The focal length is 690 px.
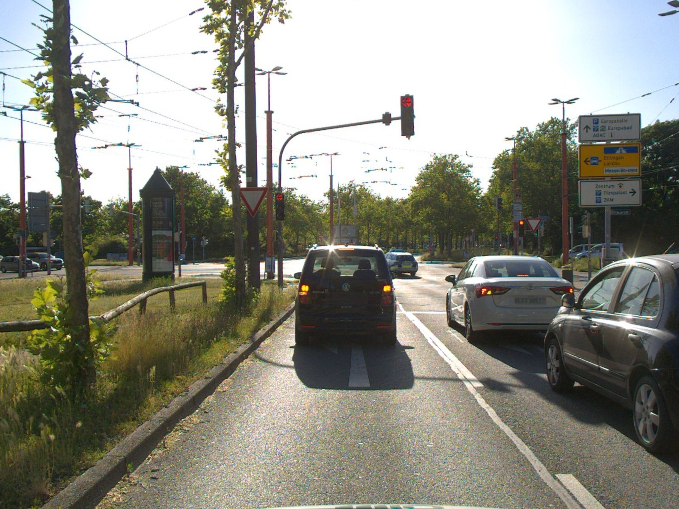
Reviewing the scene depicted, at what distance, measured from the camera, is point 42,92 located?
655 cm

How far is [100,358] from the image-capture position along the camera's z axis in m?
6.83

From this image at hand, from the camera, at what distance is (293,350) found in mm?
10797

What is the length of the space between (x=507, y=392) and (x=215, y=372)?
11.0 ft

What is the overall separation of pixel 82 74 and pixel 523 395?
5.52 metres

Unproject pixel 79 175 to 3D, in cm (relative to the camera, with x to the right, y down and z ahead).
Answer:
(-248, -72, 656)

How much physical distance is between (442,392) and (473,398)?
1.77 ft

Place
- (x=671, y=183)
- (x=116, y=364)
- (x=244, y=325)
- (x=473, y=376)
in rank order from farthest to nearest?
(x=671, y=183) → (x=244, y=325) → (x=473, y=376) → (x=116, y=364)

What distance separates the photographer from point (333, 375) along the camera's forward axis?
8.68m

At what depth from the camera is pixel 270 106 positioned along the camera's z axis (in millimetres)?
43242

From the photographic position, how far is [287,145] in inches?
831

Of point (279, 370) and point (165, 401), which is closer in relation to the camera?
point (165, 401)

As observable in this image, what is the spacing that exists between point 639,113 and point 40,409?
954 inches

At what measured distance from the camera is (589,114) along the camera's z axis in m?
25.6

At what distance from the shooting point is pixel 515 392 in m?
7.54

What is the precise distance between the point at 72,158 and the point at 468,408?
4.46m

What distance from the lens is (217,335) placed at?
10.7 meters

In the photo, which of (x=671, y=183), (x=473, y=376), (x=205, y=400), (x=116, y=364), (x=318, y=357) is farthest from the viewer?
(x=671, y=183)

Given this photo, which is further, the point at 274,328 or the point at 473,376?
the point at 274,328

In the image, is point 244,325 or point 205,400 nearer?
point 205,400

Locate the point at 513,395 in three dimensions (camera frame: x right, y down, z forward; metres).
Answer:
(1.88, 1.45, 7.37)

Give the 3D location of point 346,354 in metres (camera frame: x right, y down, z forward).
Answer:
(0.10, 1.45, 10.36)

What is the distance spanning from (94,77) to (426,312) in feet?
40.5
